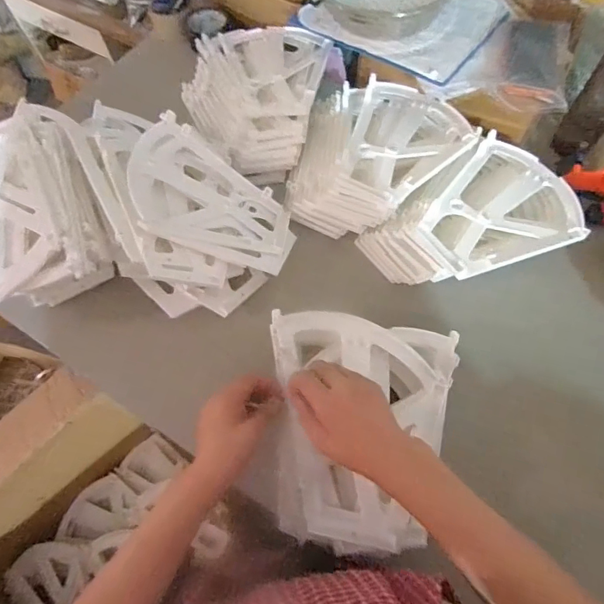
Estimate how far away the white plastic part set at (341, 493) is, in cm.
51.1
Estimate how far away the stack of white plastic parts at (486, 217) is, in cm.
62.8
